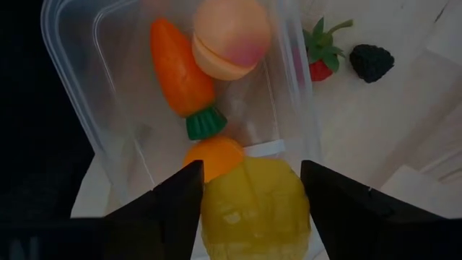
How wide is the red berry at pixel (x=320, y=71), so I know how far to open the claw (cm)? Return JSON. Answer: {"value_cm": 1.3}
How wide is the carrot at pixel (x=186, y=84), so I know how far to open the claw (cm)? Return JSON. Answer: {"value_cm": 3.0}
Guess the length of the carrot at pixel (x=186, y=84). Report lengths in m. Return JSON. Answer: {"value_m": 0.085}
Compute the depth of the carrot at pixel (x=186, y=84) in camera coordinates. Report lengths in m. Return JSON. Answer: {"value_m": 0.156}
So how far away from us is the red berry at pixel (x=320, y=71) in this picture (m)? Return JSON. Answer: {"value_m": 0.169}
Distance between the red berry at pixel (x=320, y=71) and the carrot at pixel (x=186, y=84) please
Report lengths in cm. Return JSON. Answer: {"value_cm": 9.6}
